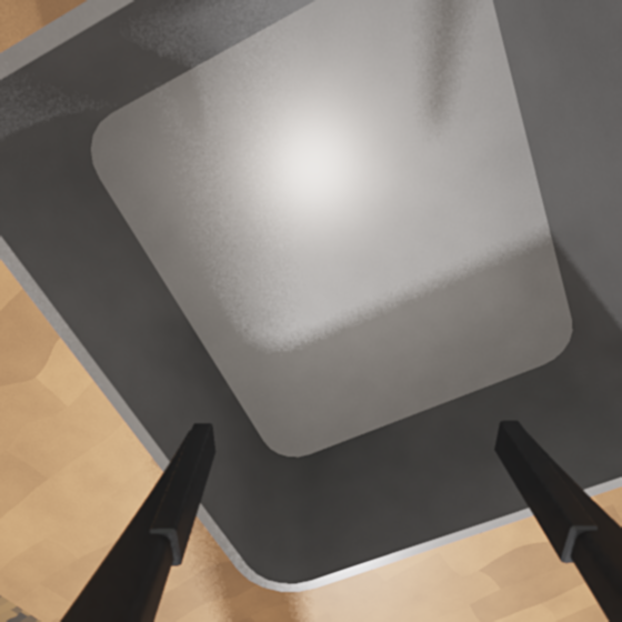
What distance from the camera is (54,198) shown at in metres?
0.137

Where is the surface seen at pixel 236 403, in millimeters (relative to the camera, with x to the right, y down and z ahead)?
(-37, 46, 206)

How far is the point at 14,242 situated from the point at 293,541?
15.1 centimetres

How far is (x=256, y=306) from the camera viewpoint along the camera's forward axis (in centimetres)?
19.1

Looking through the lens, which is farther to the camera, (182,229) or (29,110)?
(182,229)

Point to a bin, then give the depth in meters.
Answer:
(331, 252), 0.183 meters

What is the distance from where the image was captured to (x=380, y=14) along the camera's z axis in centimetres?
15.1

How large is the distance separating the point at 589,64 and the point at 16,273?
169mm

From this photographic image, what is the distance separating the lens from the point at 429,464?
0.182 meters

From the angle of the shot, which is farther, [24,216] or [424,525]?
[424,525]

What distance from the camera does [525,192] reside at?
0.174 m

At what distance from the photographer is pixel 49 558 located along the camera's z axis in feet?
0.830

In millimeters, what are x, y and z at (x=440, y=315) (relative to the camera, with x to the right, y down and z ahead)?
(61, 2, 195)

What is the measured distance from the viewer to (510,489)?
0.155 meters

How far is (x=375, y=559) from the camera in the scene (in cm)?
15.5

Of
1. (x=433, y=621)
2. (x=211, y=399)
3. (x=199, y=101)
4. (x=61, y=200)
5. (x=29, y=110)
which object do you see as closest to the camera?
(x=29, y=110)

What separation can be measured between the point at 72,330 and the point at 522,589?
309 mm

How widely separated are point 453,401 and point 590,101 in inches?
5.47
